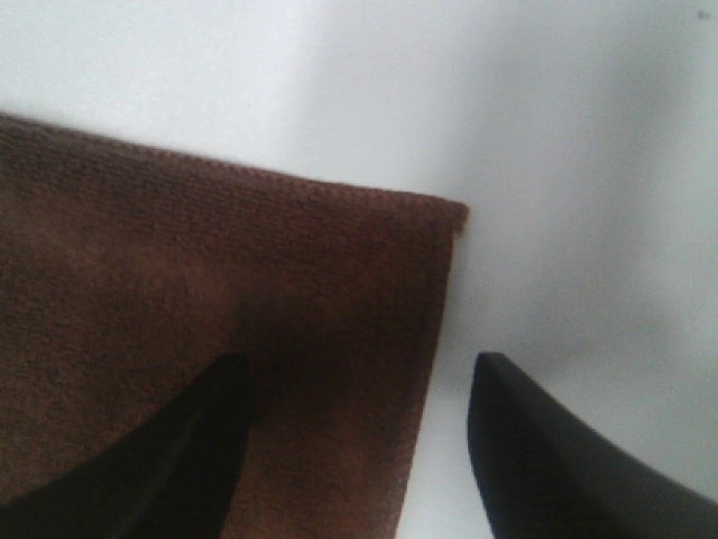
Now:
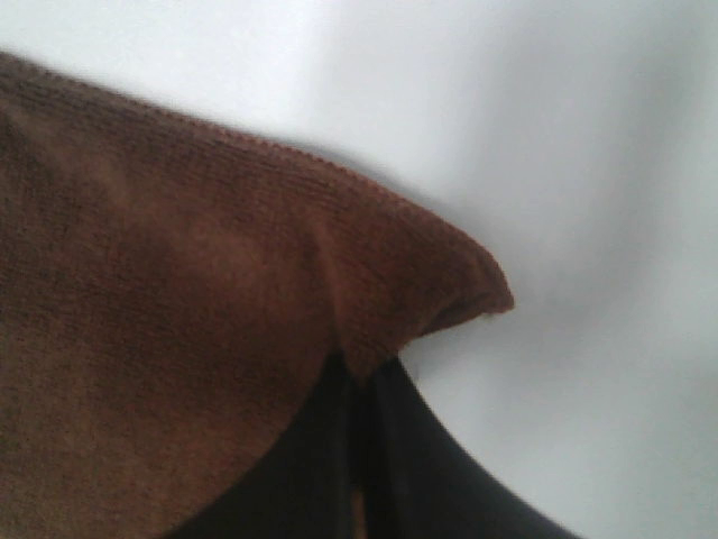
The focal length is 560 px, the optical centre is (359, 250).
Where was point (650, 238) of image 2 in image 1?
[640, 232]
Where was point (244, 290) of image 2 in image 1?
[214, 293]
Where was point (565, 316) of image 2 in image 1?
[553, 314]
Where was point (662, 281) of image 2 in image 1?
[653, 277]
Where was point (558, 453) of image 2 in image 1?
hidden
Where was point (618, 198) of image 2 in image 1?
[607, 190]
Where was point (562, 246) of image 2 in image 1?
[549, 242]
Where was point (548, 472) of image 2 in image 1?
hidden
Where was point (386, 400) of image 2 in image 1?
on the gripper
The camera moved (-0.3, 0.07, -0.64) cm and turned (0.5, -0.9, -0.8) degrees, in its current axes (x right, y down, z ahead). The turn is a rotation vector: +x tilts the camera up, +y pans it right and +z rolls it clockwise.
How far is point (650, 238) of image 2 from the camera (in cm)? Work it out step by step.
In image 1: (640, 232)
Lens distortion: small
Without the rotation = (640, 232) rotated by (-0.5, 0.9, 0.8) degrees = (651, 241)
Disparity in y = 241 - 238 = 3 px, too small to triangulate
Depth ≈ 12.2 cm
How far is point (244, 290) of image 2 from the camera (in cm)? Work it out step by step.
In image 1: (214, 293)
Lens distortion: small
Without the rotation = (214, 293) rotated by (-0.5, 0.9, 0.8) degrees = (223, 296)
Disparity in x = 223 - 244 = -21 px
Pixels from centre = 223 - 359 = -136 px
Depth = (focal length * move right - pixels from centre * move ahead) / disparity = (560 * (-0.3) - (-136) * (-0.64)) / (-21) = (-168 - 87.04) / (-21) = -255.04 / (-21) = 12.1 cm
